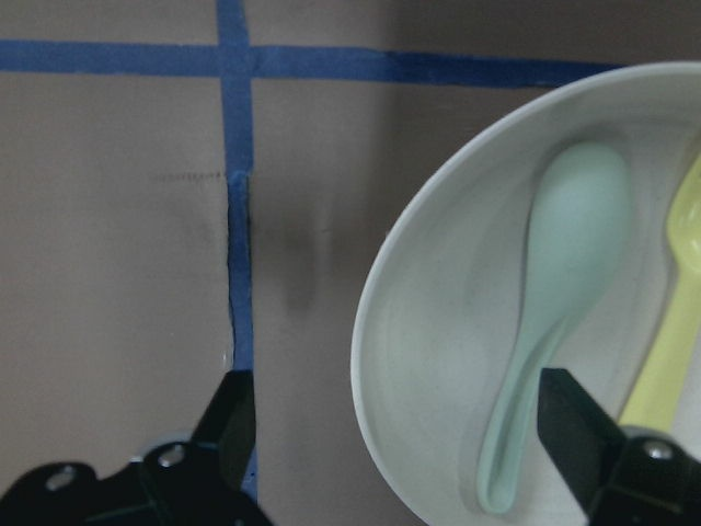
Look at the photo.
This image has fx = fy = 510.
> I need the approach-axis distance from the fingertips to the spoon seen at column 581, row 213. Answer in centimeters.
Looks like 3.0cm.
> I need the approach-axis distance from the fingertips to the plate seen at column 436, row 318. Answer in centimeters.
Looks like 4.8cm.
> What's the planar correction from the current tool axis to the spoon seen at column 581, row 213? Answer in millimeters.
It's 64mm right and 50mm up in the gripper's frame.
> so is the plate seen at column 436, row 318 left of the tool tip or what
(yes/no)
No.
